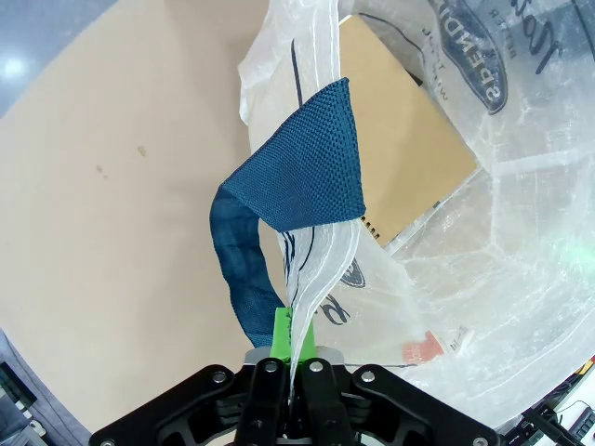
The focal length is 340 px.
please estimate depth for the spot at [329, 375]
It's 98 millimetres away.
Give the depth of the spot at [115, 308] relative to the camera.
About 355 millimetres from the camera.
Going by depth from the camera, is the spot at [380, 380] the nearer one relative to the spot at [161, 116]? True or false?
True.
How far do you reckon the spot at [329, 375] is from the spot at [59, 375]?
Around 446 millimetres.
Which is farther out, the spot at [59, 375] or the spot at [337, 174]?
The spot at [59, 375] is more distant.
